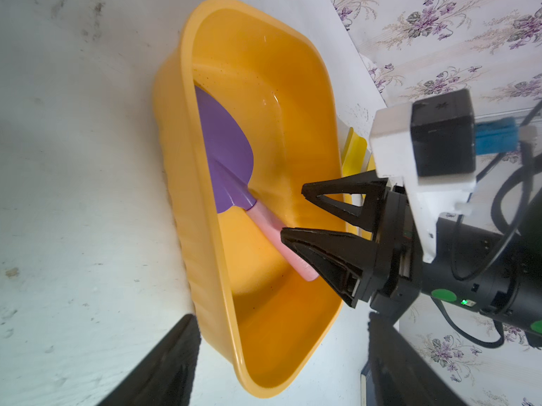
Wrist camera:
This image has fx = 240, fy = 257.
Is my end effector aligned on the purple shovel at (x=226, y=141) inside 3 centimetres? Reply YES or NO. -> NO
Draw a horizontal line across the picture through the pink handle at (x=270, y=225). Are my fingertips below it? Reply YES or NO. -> YES
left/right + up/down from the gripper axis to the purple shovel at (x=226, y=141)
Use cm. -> 5.2 centimetres to the left; 3.5 centimetres up
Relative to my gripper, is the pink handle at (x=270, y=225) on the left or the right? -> Left
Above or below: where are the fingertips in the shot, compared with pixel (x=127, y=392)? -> Above
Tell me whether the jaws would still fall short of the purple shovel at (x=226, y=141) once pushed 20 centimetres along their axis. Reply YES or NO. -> NO
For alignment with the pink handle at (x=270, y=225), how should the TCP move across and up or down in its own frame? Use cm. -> 1.7 centimetres to the left; 3.8 centimetres down
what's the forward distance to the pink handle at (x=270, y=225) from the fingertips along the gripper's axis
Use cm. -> 12.3 centimetres
